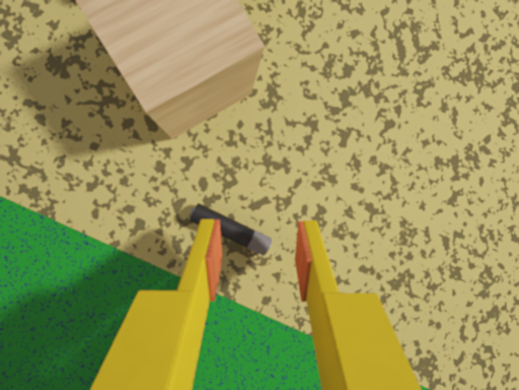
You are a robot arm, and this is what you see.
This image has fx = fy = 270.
How far must I push the gripper forward so the fingertips line up with the battery at [233, 230]?
1.4 cm
Determine the displacement, expressed in the gripper frame, that brings the fingertips to the block at [179, 55].
2.8 cm left, 7.5 cm up, 1.0 cm forward
Quick sanity check: is the point at [146, 53] closer than 10 cm to the end effector tips? Yes or no?
Yes
I need to center on the battery at [233, 230]. Shift left or right?
Left
